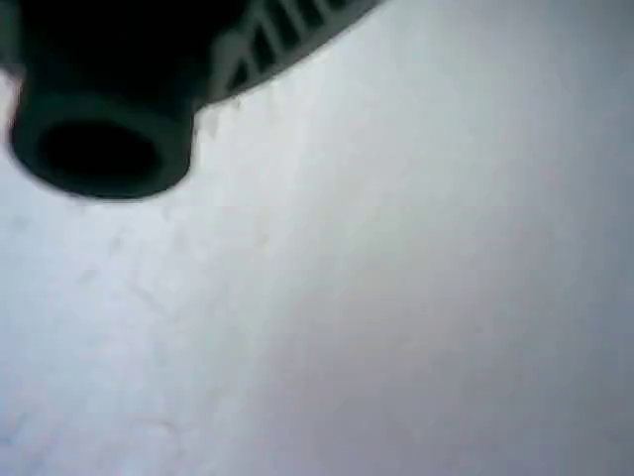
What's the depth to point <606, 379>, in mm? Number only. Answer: 258
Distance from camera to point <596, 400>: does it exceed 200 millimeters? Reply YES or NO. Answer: YES
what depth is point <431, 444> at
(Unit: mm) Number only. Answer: 245
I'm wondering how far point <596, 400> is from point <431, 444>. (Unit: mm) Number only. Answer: 101
